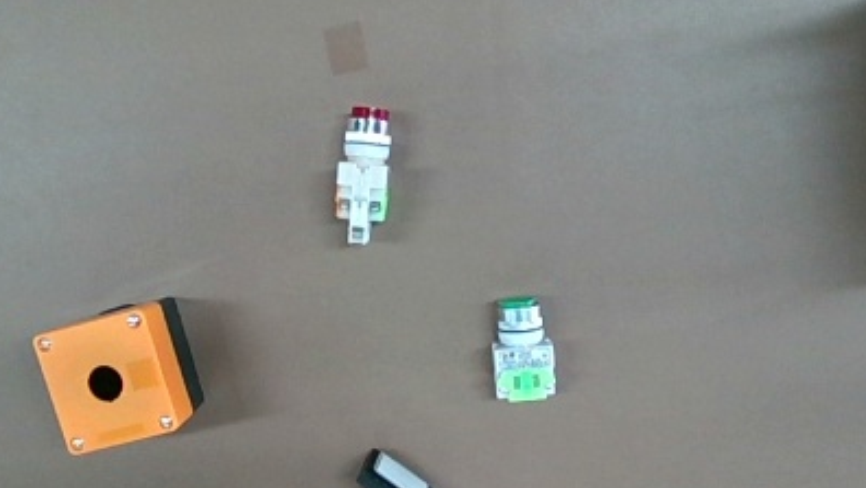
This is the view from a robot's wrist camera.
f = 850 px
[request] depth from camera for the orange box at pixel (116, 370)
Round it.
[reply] Maybe 20 in.
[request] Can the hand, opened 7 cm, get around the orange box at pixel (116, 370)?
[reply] no
